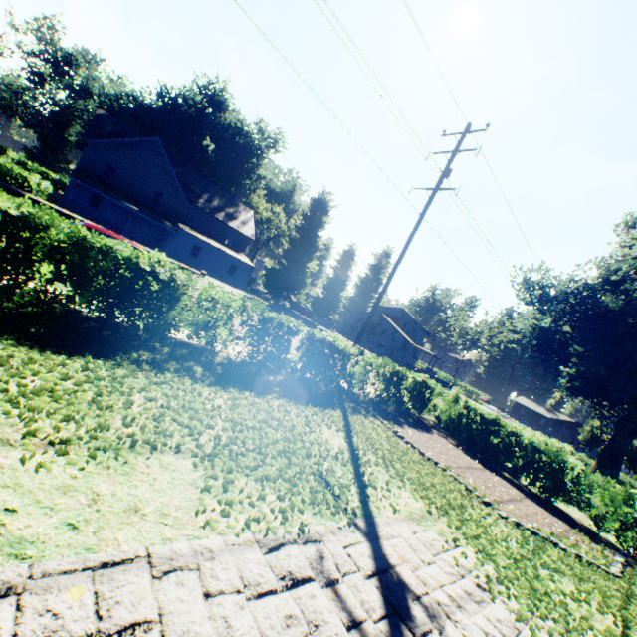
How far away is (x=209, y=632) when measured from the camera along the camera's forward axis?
231cm

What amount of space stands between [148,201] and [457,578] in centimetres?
4280

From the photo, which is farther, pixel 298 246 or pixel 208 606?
pixel 298 246

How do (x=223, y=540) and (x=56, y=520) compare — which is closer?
(x=56, y=520)

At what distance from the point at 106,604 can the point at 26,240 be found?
5.73m

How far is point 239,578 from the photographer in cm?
282

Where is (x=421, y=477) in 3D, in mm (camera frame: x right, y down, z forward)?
(2403, 3703, 7430)

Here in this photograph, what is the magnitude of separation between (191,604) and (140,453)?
179 centimetres

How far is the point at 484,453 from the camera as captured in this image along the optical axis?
13.0 metres

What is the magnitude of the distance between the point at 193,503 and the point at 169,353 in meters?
4.21

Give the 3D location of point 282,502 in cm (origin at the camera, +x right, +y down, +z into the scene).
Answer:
(-47, 239, 414)

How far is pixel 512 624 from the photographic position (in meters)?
4.04

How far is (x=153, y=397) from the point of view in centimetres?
492

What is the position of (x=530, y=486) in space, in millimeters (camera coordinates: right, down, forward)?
(7839, 6216, 11805)

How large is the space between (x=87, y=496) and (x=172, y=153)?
58682 mm

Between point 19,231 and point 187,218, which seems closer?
point 19,231

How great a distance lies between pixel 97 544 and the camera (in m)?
2.51

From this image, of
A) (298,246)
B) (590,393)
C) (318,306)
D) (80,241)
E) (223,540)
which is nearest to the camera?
(223,540)

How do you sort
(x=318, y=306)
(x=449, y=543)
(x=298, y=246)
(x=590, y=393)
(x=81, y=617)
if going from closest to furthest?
(x=81, y=617), (x=449, y=543), (x=590, y=393), (x=298, y=246), (x=318, y=306)

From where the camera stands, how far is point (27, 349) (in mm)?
4555

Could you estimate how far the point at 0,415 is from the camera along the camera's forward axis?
326 centimetres

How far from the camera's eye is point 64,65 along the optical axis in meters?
59.6

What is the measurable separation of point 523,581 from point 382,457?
121 inches
